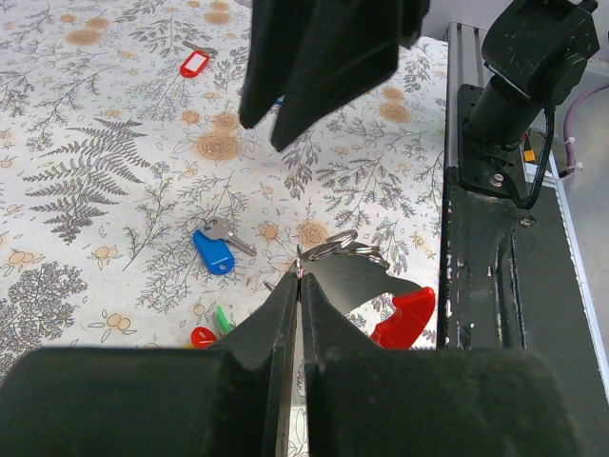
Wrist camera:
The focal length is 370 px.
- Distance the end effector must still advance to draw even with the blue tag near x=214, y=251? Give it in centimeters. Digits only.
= 9.8
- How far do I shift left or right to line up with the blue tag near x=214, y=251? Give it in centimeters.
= left 7.0
